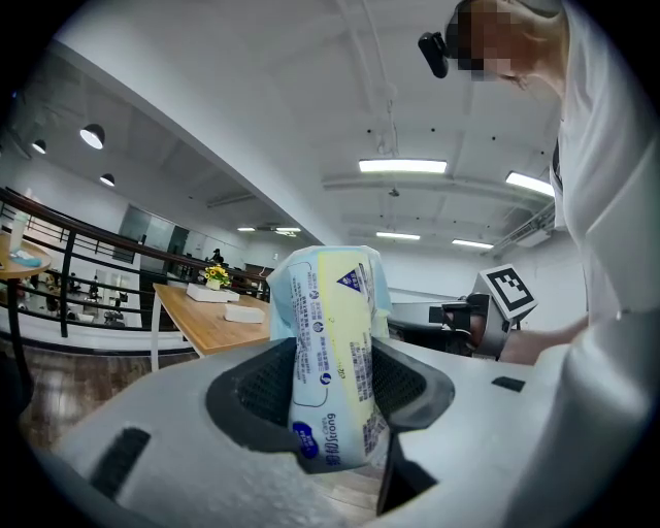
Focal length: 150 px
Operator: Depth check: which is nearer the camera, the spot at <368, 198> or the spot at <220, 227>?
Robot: The spot at <368, 198>.
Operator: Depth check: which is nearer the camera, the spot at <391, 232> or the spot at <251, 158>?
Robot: The spot at <251, 158>.
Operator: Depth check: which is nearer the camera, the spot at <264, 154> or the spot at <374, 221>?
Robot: The spot at <264, 154>.
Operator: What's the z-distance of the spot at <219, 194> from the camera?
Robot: ~4.82 m.
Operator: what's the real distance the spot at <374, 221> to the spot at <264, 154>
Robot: ~3.73 m.
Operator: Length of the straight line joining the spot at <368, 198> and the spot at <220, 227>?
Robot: ~6.16 m.
